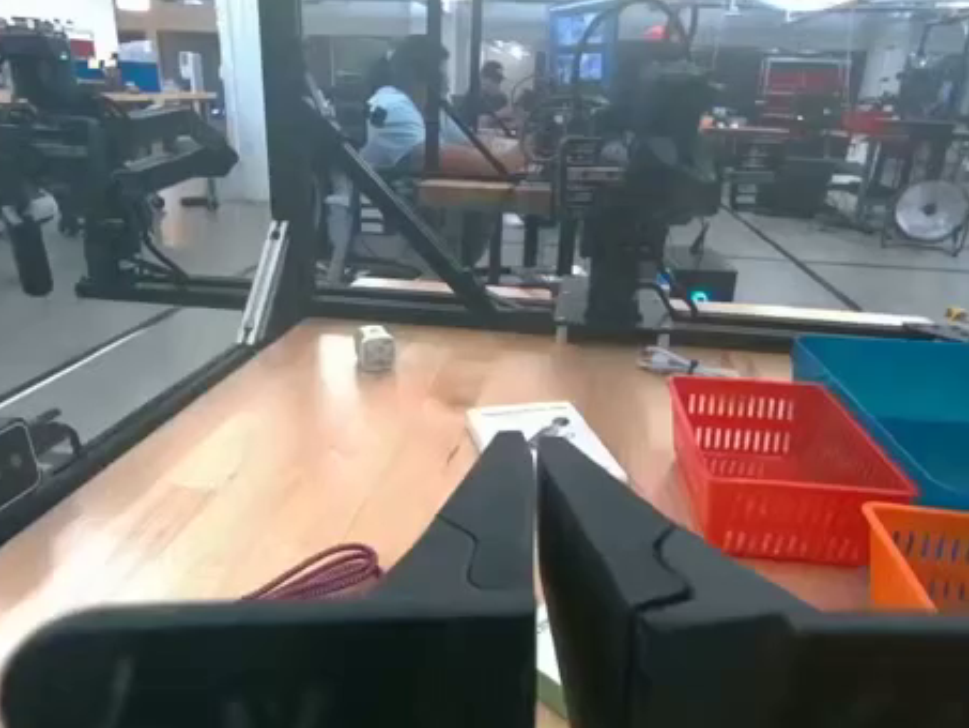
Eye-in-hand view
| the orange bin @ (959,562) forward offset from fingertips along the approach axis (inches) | 7.7 |
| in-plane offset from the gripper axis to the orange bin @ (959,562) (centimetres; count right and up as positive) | [23.2, -15.8] |
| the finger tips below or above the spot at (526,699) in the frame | above |
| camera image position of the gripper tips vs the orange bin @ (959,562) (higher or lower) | higher |
